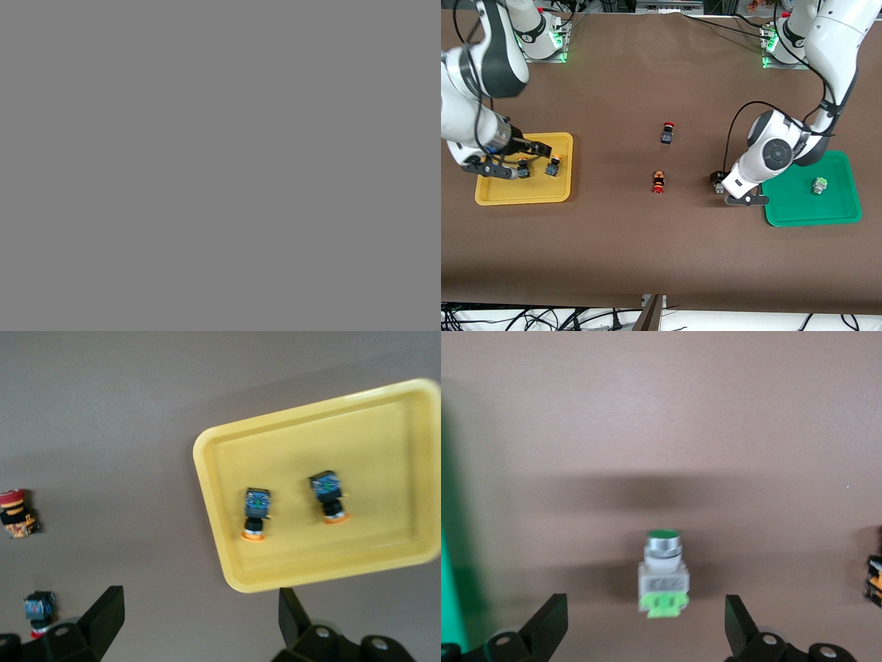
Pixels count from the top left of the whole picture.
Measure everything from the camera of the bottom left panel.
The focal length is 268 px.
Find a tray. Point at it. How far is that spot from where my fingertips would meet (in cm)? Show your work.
Where the fingertips would meet: pixel (204, 594), depth ≈ 16.4 cm
Tray: pixel (393, 427), depth ≈ 37.7 cm
Ahead = object depth − fingertip depth = 37.7 − 16.4 = 21.3 cm
Right of the fingertips ≈ 25.5 cm
Down from the fingertips ≈ -15.9 cm
Straight-line distance = √(ahead² + right² + down²) = √(21.3² + 25.5² + (-15.9)²) = 36.8 cm
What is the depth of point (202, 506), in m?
0.43
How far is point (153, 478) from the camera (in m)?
0.42
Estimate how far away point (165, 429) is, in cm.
39.7
